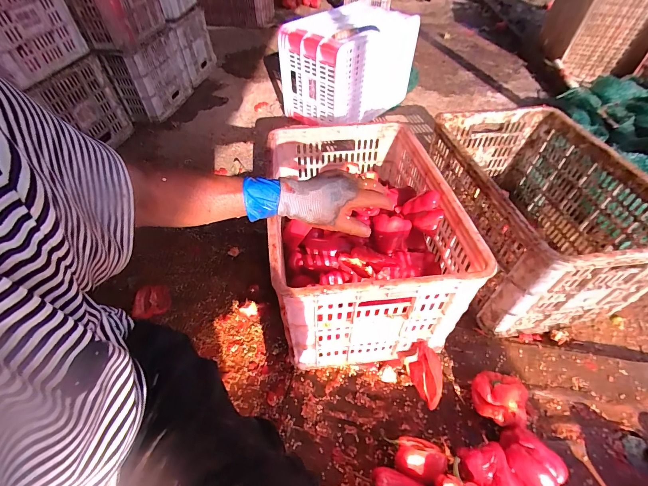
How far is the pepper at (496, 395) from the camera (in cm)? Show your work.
Endpoints: (471, 397), (528, 397)
True size ≈ 11.0 cm
Size in pixels = 528 - 471 = 57 px
Focal length ≈ 310 px
Depth = focal length × true size / size in pixels = 310 × 11.0 / 57 = 59.8 cm
